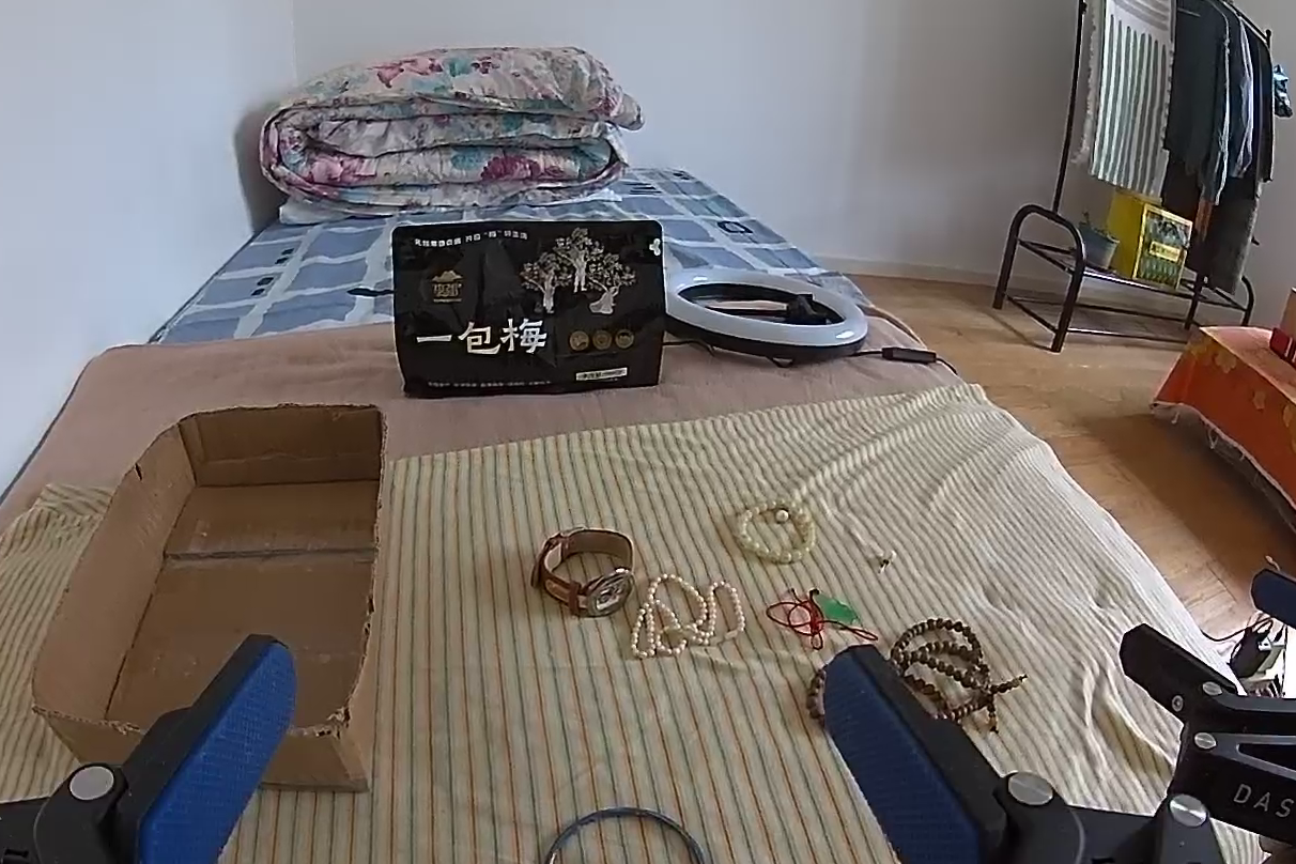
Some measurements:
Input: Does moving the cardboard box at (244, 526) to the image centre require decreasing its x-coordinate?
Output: no
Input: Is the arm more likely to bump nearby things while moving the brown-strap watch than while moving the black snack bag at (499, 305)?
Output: no
